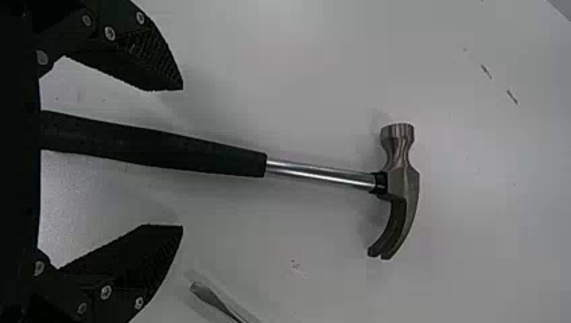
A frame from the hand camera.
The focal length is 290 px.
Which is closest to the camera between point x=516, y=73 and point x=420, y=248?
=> point x=420, y=248
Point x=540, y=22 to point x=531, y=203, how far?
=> 0.200 m
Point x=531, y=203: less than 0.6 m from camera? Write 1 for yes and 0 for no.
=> 1
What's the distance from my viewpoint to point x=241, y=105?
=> 0.207 m
